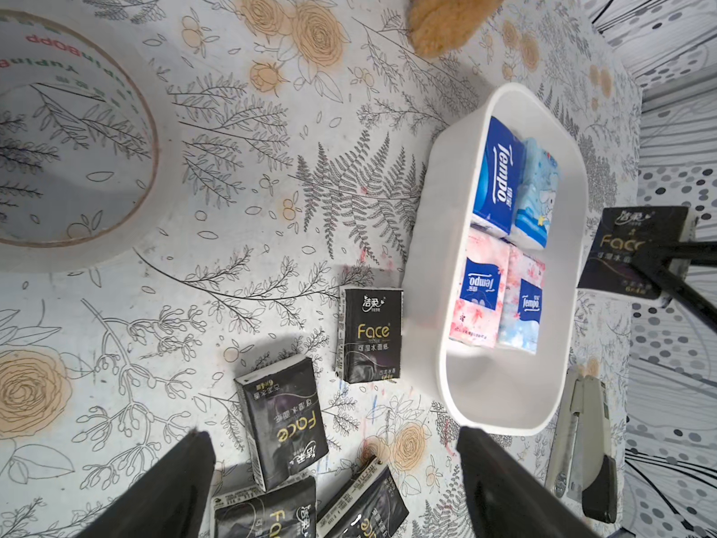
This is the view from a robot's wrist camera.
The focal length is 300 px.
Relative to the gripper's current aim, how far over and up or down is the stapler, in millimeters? 296 millimeters right; 262 millimeters down
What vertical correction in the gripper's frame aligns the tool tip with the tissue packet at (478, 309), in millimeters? 29 millimeters down
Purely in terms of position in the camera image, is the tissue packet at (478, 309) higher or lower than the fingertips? Higher
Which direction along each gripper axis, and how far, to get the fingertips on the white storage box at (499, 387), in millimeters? 165 millimeters right; 140 millimeters down; 153 millimeters forward
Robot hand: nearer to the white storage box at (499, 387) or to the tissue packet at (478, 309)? The tissue packet
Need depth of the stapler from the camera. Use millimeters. About 353 millimeters
